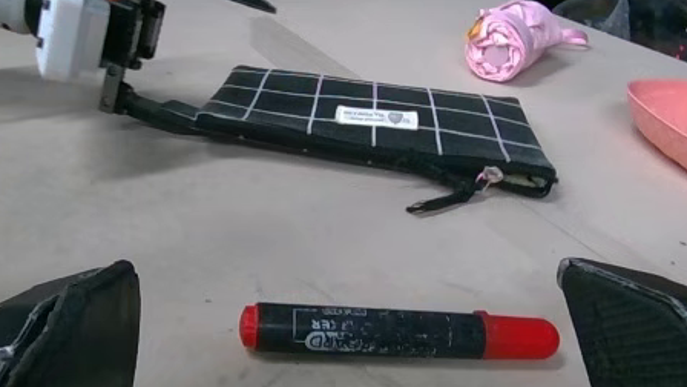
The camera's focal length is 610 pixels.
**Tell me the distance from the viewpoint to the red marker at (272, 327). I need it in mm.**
227 millimeters

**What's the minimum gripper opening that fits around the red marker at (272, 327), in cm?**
1.8 centimeters

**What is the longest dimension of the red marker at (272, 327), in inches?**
4.9 inches

